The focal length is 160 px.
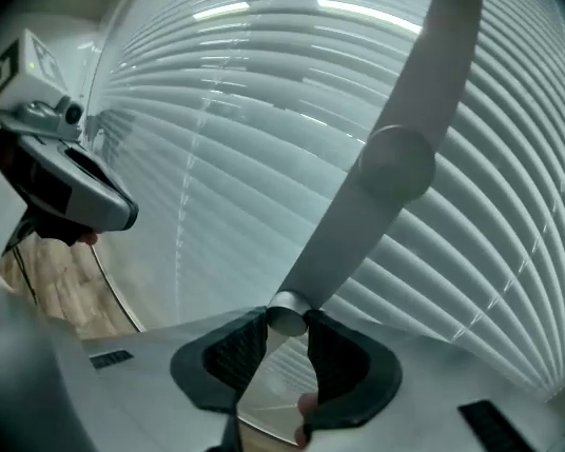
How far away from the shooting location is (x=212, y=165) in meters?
0.154

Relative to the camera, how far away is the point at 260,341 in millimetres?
91

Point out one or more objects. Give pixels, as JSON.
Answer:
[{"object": "thin tilt wand", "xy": [395, 164]}]

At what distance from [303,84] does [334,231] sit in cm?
12.0

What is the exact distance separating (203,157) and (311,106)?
11.9 cm

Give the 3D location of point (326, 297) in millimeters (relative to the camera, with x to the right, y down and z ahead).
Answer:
(29, 48, 98)

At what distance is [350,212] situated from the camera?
0.291 ft

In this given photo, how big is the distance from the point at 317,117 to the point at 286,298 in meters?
0.135

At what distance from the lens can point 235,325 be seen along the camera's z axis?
0.239 ft

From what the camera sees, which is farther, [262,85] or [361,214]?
[262,85]

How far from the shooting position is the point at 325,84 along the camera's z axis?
99 millimetres

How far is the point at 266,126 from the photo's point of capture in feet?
0.408

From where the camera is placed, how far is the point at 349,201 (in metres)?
0.087

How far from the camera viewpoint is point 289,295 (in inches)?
3.99

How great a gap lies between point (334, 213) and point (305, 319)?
7.2cm

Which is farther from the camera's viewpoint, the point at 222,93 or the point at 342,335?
the point at 222,93

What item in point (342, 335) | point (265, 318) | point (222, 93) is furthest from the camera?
point (222, 93)

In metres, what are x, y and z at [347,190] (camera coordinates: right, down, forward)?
(0.037, -0.021, 0.086)
